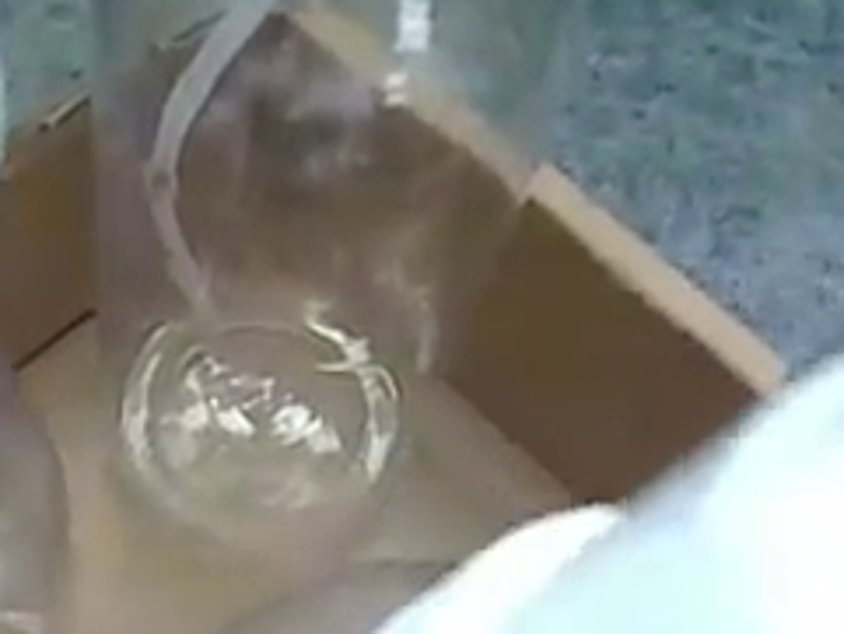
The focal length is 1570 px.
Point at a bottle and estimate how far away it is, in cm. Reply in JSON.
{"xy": [330, 19], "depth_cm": 11.8}
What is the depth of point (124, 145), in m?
0.14
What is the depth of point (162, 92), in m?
0.13
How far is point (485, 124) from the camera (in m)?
0.13
